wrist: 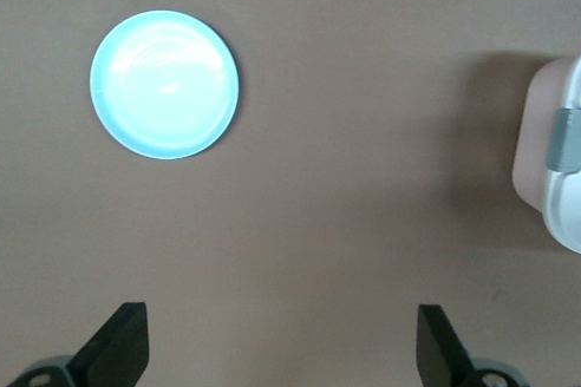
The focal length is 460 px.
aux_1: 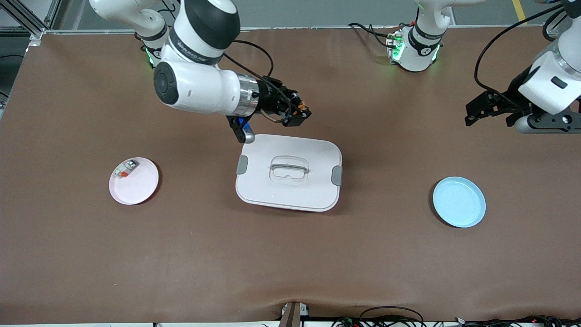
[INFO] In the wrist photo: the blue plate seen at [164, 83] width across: 185 mm.
